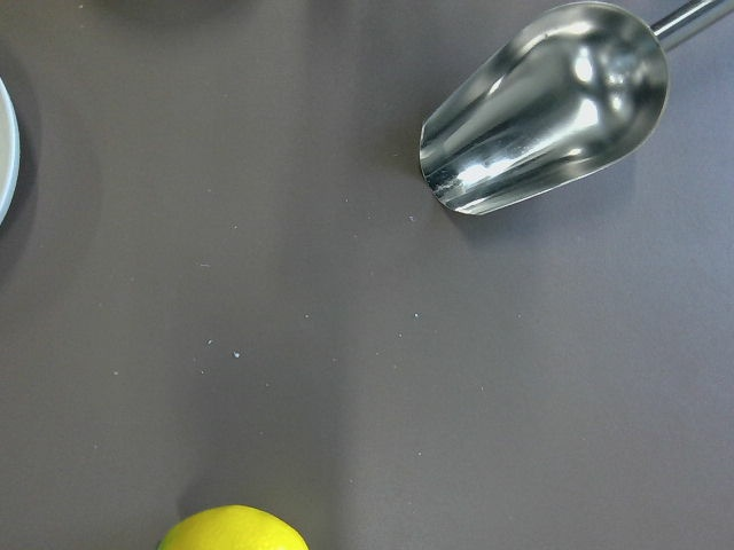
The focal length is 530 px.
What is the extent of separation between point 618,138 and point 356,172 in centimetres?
16.2

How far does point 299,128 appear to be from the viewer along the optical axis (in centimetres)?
35.6

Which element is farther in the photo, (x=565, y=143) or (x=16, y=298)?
(x=16, y=298)

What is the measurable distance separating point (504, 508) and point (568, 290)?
0.473 feet

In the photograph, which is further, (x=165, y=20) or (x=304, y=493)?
(x=165, y=20)

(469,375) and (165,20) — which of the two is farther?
(165,20)

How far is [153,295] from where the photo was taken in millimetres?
350

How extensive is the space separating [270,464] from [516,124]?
0.868 feet

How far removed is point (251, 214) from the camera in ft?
1.156

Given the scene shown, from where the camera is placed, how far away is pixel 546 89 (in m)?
0.320

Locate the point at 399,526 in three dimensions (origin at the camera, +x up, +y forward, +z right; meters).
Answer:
(-0.160, 0.335, 0.020)

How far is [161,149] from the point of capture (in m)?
0.358

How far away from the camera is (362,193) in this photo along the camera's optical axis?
351mm

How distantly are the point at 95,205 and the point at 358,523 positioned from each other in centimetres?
27.1

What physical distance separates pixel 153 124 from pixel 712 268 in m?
0.380

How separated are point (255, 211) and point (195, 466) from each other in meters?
0.170

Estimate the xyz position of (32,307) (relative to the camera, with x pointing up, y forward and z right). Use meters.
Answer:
(-0.023, 0.352, -0.223)

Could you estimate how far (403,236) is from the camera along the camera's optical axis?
34.8 cm

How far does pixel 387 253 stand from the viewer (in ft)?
1.141

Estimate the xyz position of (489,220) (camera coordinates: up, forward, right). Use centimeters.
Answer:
(3.5, 34.7, 7.9)

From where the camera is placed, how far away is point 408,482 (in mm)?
337
